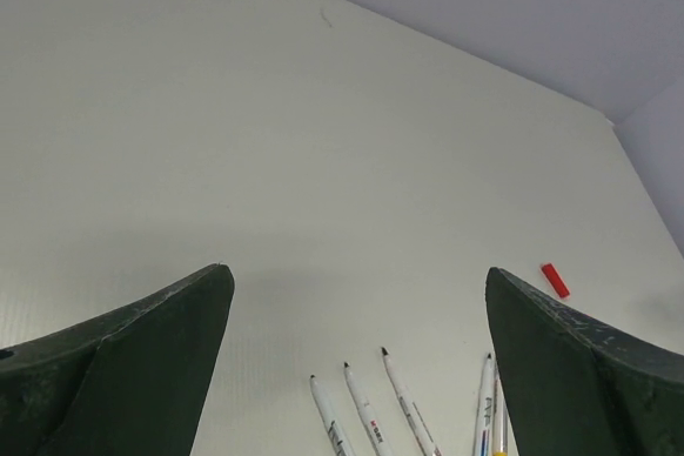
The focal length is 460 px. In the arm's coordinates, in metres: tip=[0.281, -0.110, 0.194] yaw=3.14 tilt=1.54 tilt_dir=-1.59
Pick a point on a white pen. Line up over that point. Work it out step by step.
White pen: at (431, 449)
Going straight down, the gripper lands at: (220, 415)
Offset right in the picture: about 0.151 m
Offset up in the picture: about -0.003 m
Picture right, in the arm's axes = (cos(yaw), sin(yaw)) = (cos(3.14), sin(3.14)) = (-1.000, 0.002)
Picture up, in the arm's axes = (-sin(yaw), cos(yaw)) = (-0.002, -1.000)
Move = offset right * picture right + offset up * picture up = 0.151 * (-1.000, 0.002) + (-0.003) * (-0.002, -1.000) = (-0.151, 0.003) m
New position = tip + move = (0.281, -0.110) + (-0.151, 0.003) = (0.130, -0.107) m
Distance to move = sqrt((-0.151)^2 + 0.003^2) = 0.151 m
Lined up to begin with (within 0.02 m)? 0.151 >= 0.02, so no
